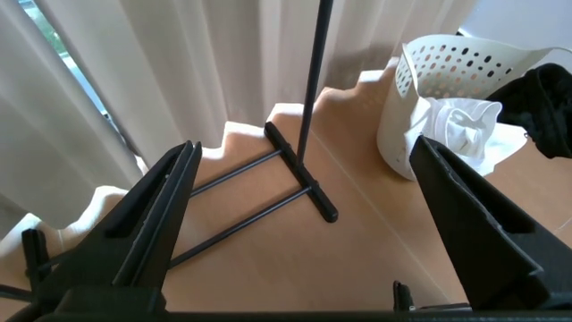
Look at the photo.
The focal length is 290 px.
Give the depth of point [42, 104] relative to the camera.

58.2 centimetres.

Does point [263, 268] or point [532, 167] sit farther from the camera?

Point [532, 167].

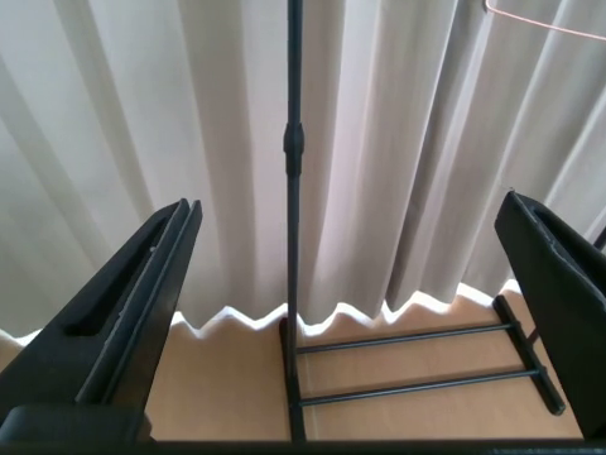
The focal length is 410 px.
Give the depth of point [563, 85] relative to the camera.

92.1 centimetres.

Does point [219, 306] or point [336, 73] sit farther from the camera?

Point [219, 306].

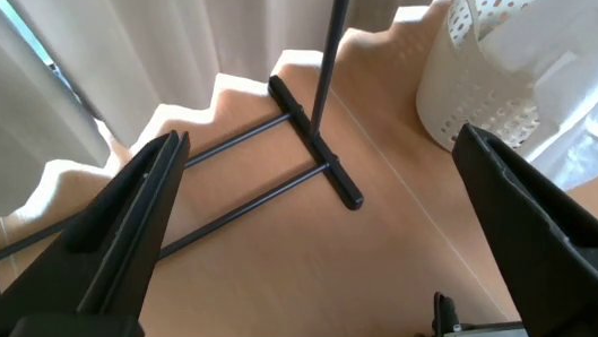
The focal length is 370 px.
Give the depth of point [351, 232] relative to the camera.

85.3 centimetres.

Does point [284, 37] or point [171, 36] sit farther from the camera?

Point [284, 37].

